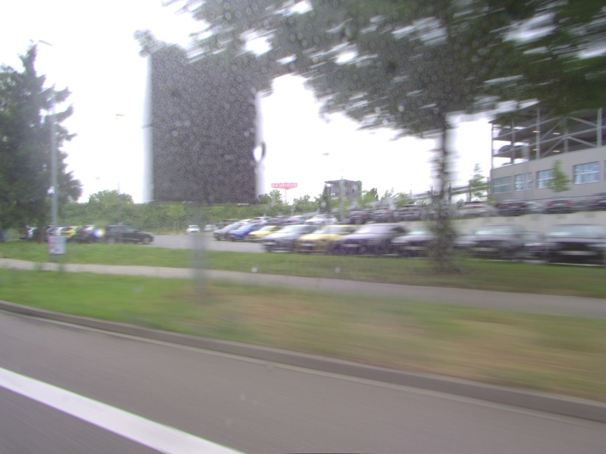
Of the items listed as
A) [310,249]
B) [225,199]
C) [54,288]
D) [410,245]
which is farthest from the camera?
[310,249]

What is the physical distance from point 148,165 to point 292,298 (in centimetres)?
361

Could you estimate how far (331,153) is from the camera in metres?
15.1

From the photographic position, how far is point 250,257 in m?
15.5

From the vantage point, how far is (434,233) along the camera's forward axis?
9.99 metres

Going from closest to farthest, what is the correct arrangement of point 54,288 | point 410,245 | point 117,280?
point 54,288 → point 117,280 → point 410,245

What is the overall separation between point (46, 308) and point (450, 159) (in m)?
9.81

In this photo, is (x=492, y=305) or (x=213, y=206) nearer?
(x=492, y=305)

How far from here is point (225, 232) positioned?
36445mm

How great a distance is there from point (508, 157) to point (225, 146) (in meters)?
83.7

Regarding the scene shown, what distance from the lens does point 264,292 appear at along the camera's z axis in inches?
324

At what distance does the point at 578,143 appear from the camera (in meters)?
63.4

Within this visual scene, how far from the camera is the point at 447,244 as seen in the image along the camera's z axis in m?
9.93

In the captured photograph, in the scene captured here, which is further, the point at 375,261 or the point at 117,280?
the point at 375,261

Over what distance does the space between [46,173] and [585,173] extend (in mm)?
70020

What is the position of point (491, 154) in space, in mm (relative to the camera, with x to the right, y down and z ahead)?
(39488, -14513, 75860)

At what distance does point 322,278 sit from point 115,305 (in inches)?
208

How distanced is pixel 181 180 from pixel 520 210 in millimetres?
24306

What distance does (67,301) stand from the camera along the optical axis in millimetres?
7814

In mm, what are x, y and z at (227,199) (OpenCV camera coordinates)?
(-1561, -557, 7895)

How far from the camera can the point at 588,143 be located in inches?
2232

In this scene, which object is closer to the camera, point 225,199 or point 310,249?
point 225,199

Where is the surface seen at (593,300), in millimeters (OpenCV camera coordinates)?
(5521, 1335, 6731)
